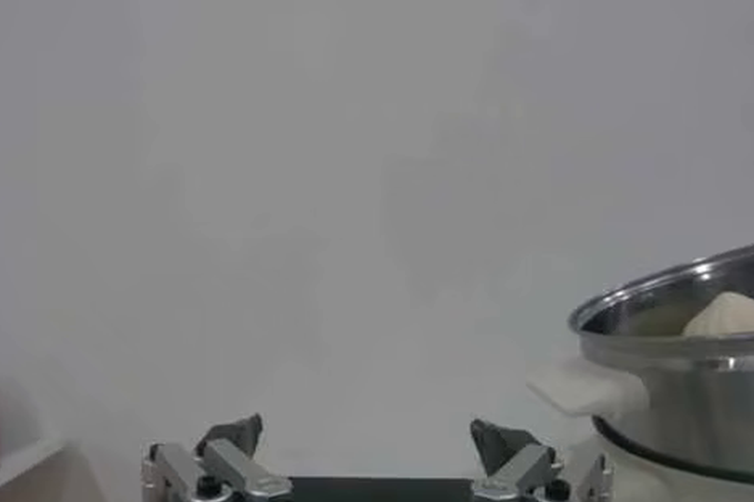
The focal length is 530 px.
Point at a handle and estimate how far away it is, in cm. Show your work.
Pixel: (587, 390)
Opposite edges: (529, 386), (643, 386)
Size in the image = 643 - 529 = 114 px
Actual size ≈ 7.3 cm
Depth = focal length · actual size / size in the image = 530 · 7.3 / 114 = 33.9 cm
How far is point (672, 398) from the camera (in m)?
0.284
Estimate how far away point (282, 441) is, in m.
0.689
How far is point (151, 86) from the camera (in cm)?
65.0
